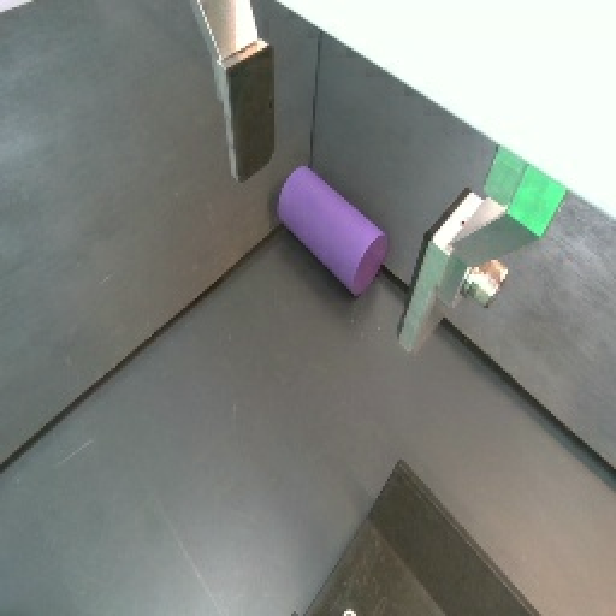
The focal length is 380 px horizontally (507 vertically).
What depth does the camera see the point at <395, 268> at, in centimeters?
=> About 35.7 centimeters
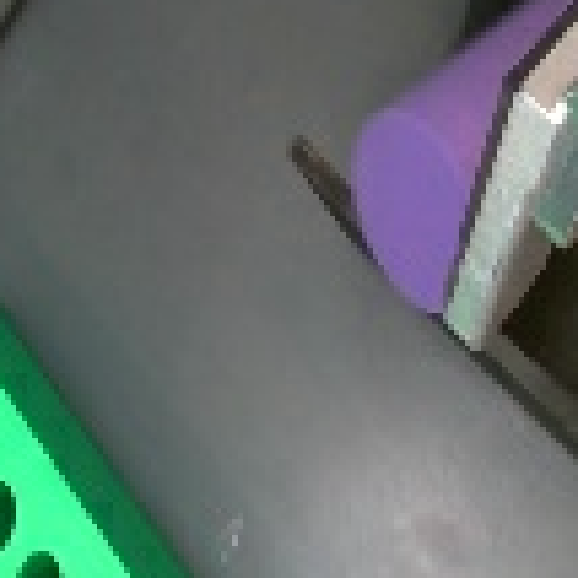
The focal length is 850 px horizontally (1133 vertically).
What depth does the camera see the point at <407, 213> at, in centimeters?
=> About 25.4 centimeters
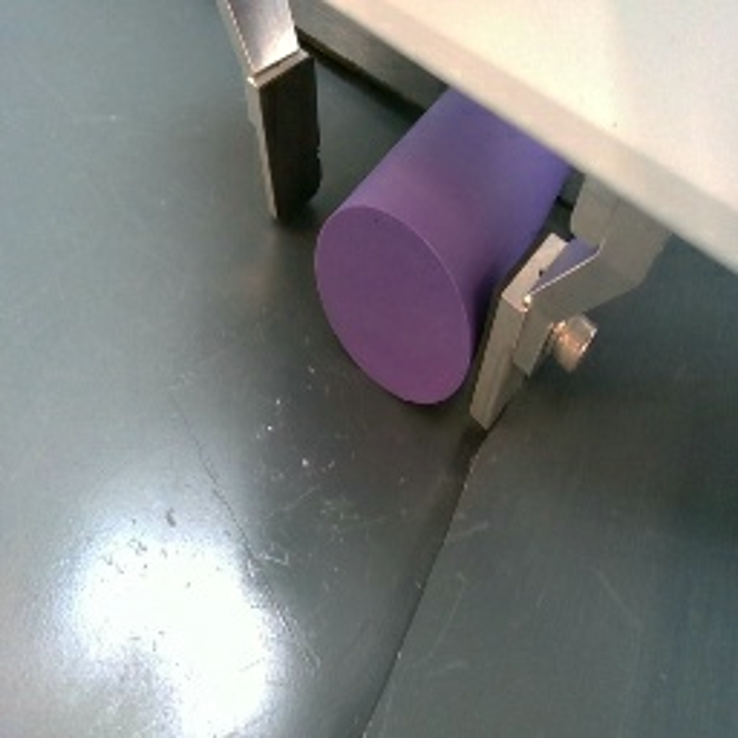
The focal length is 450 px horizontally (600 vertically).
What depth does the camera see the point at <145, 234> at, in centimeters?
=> About 15.7 centimeters
